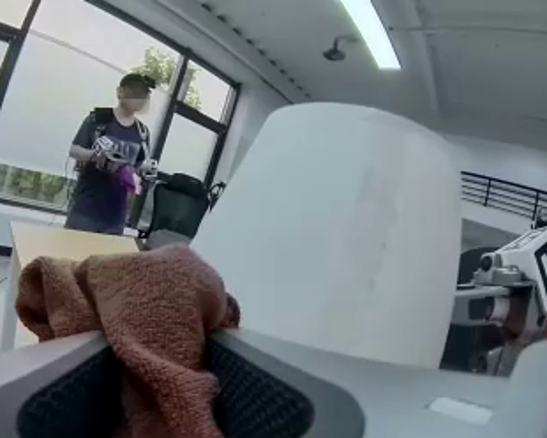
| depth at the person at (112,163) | 118.0cm |
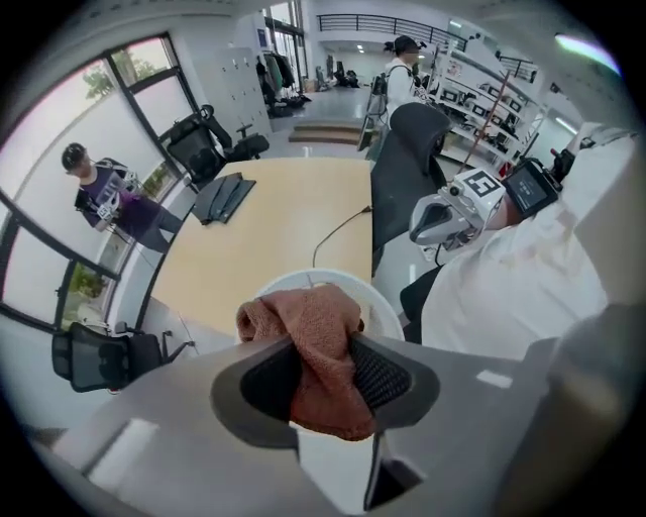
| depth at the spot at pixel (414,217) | 22.6cm |
